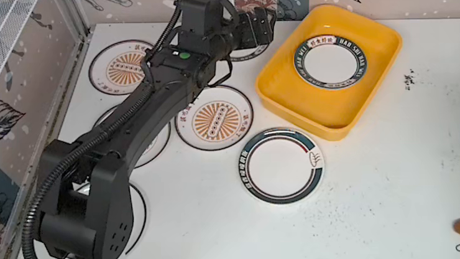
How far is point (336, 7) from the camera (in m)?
1.207
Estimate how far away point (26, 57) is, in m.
1.017
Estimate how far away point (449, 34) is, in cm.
119.5
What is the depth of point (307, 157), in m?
0.966
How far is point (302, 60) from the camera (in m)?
1.125
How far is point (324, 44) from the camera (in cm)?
115.9
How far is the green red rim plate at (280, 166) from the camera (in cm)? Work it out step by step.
Opposite edges: (280, 127), (280, 205)
Physical span ≈ 16.7 cm
Span in the image = 205 - 127 = 78 px
Focal length ≈ 450 px
Depth = focal length * physical span / span in the image = 450 * 16.7 / 78 = 96.3 cm
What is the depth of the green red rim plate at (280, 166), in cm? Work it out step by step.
Opposite edges: (235, 166), (325, 166)
Physical span ≈ 18.8 cm
Span in the image = 325 - 235 = 90 px
Depth = focal length * physical span / span in the image = 450 * 18.8 / 90 = 94.0 cm
